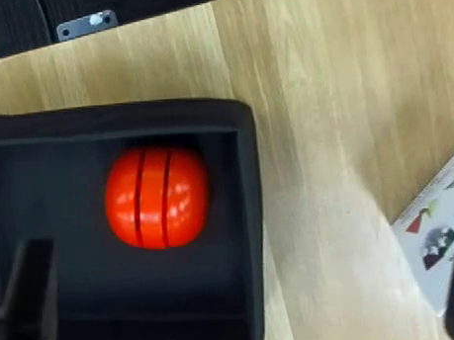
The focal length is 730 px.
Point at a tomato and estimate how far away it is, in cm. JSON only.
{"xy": [156, 199], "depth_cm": 36.7}
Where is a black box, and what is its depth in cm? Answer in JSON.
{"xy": [96, 273], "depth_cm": 44.1}
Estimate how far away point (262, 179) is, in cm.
41.6
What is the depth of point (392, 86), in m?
0.387
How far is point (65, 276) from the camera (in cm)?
44.8
